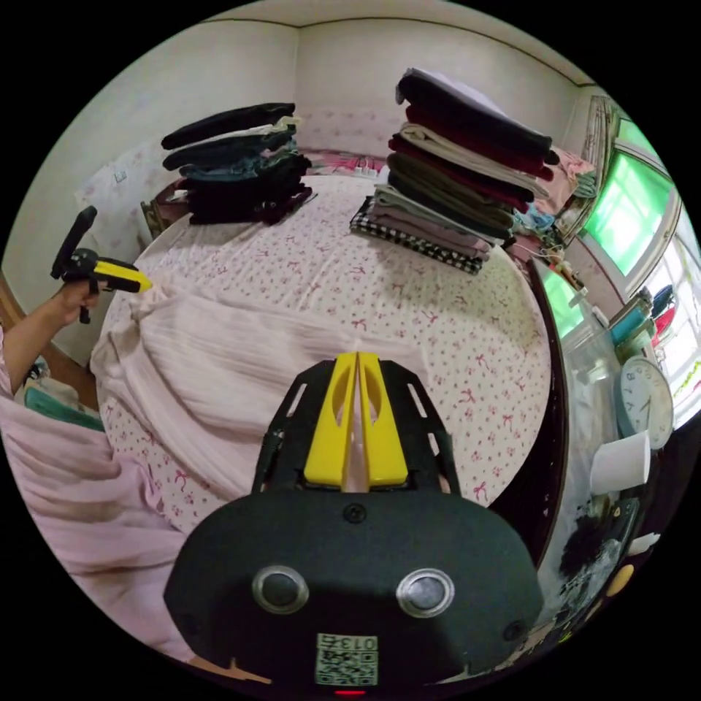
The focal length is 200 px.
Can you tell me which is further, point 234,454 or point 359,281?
point 359,281

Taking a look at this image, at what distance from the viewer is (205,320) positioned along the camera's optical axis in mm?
340

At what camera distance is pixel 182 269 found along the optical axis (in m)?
0.424

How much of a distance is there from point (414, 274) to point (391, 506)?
49.9 centimetres

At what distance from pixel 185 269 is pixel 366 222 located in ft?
1.714

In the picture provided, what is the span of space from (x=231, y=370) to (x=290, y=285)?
212mm

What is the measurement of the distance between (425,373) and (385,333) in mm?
101

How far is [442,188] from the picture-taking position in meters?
0.354

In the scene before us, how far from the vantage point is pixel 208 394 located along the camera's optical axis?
0.909 feet

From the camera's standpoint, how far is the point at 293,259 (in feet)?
1.484

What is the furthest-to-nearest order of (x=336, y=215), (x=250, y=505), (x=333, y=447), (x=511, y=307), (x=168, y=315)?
(x=336, y=215), (x=511, y=307), (x=168, y=315), (x=333, y=447), (x=250, y=505)

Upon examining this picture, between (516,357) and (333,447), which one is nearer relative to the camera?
(333,447)

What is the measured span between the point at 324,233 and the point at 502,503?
2.449 feet

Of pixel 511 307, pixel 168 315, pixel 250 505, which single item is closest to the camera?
pixel 250 505

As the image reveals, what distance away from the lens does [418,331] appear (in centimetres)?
37.9

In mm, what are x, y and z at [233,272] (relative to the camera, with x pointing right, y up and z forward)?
(-281, 202, 419)

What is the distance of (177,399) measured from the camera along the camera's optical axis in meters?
0.273

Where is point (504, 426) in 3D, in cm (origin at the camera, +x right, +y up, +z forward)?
(27.9, -12.7, 29.8)

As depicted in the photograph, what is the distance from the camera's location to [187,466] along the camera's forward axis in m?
0.226

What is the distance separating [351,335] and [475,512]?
1.053ft

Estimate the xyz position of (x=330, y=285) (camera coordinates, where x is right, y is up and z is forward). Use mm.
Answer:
(-43, 149, 416)

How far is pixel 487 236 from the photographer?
43.1 cm

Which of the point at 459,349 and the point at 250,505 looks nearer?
the point at 250,505
